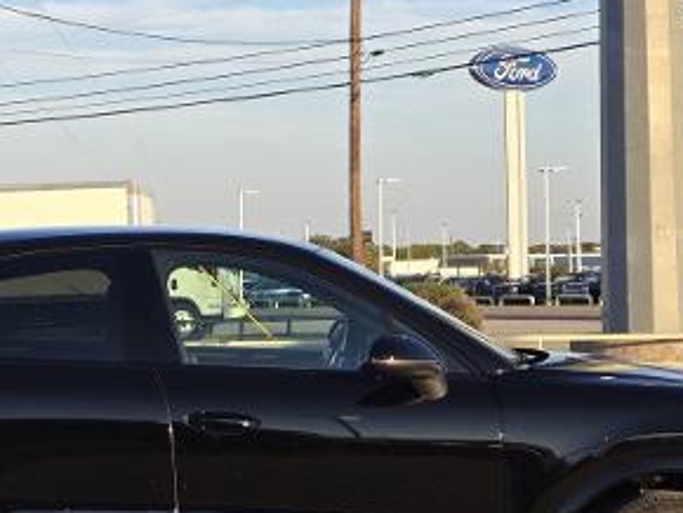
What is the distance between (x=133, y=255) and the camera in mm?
6603

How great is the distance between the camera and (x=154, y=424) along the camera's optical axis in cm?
632

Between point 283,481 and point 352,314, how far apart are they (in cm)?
64

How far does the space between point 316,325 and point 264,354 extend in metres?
0.22

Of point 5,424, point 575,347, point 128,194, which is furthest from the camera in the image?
point 128,194

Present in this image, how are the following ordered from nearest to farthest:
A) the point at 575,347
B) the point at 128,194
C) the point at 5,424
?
1. the point at 5,424
2. the point at 575,347
3. the point at 128,194

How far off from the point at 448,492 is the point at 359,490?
0.30 meters

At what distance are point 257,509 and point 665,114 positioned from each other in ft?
66.2

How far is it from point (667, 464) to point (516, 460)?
0.51 meters

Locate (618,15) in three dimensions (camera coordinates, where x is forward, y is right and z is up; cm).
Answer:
(2569, 373, 326)

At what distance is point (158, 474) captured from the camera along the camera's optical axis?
6309 millimetres

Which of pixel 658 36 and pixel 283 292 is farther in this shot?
pixel 658 36

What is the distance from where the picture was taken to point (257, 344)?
6.56m

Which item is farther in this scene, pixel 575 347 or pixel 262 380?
pixel 575 347

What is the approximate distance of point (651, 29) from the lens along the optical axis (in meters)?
25.6

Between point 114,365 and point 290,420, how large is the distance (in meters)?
0.63

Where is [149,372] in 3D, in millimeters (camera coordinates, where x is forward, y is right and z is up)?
(6409, -652, -397)

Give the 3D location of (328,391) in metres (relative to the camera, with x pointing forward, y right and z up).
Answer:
(6.41, -0.04, -0.46)

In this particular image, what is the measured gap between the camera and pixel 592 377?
6.61 m

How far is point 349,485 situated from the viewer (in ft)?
20.8

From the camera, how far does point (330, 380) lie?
6444 mm

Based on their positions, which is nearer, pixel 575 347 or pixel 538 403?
pixel 538 403

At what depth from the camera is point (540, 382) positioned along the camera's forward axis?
6.53m
